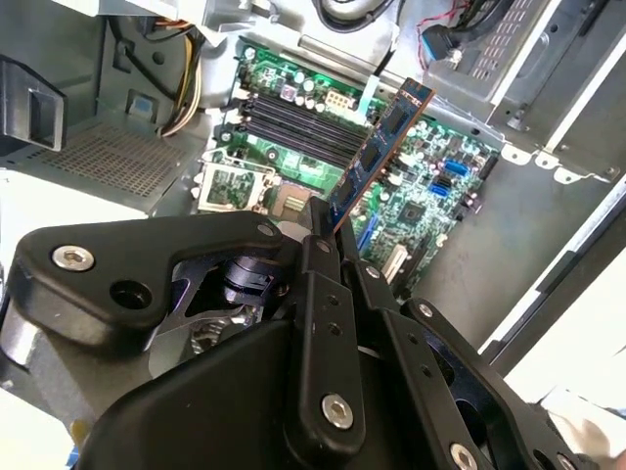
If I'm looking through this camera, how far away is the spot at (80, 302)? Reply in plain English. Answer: About 62mm.
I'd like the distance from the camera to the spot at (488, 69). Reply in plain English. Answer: Looks like 224mm.
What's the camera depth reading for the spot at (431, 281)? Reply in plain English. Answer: The spot at (431, 281) sits about 405mm away.
